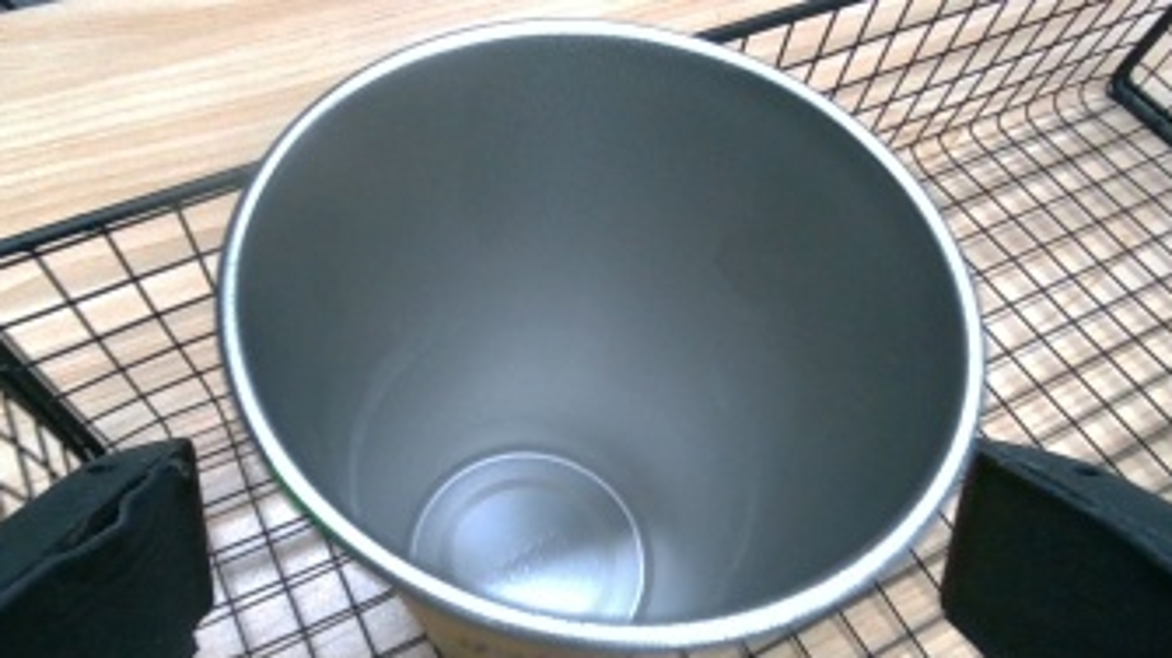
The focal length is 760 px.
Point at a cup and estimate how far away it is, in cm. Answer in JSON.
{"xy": [599, 316], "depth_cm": 14.1}
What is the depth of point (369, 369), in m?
0.127
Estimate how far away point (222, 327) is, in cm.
8.1
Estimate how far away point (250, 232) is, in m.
0.088
